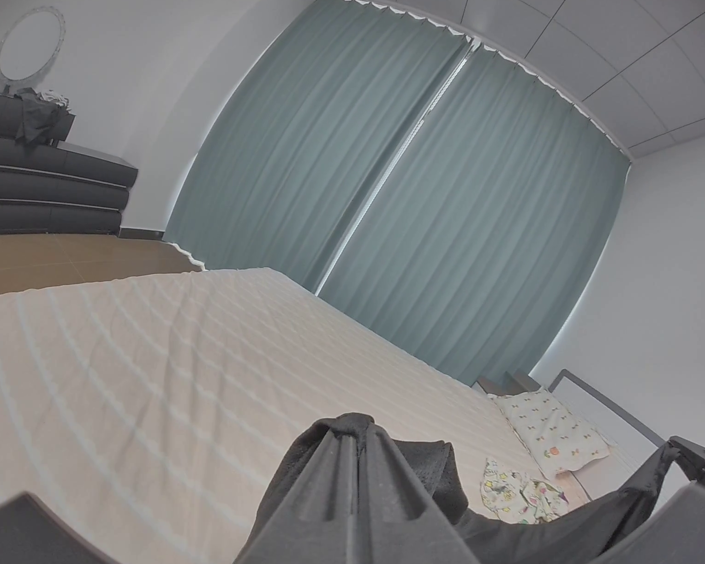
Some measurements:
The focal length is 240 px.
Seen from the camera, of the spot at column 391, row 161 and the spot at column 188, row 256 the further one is the spot at column 188, row 256.
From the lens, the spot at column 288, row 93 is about 5 ft away.
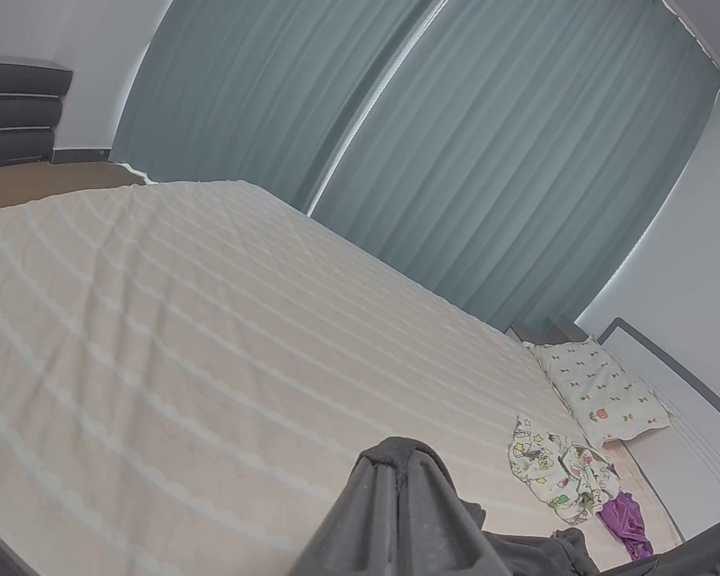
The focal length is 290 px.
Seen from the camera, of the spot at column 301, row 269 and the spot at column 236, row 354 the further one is the spot at column 301, row 269.
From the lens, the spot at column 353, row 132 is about 5 ft away.
